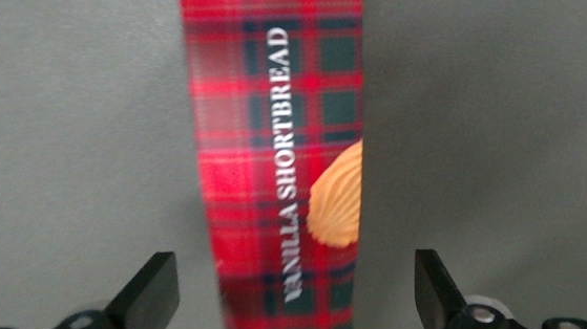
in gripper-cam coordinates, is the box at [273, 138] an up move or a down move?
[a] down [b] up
[b]
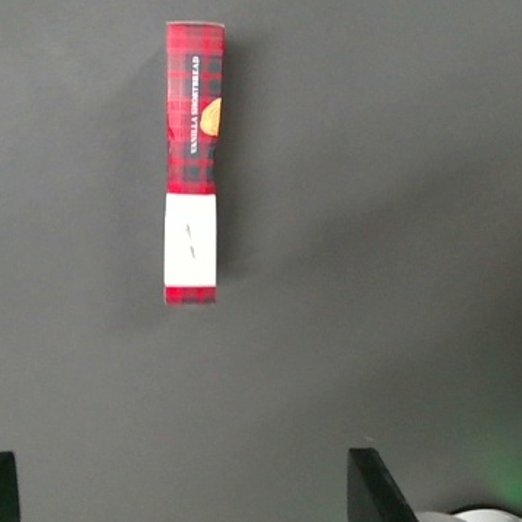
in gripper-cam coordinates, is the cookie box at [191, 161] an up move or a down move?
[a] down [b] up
[b]
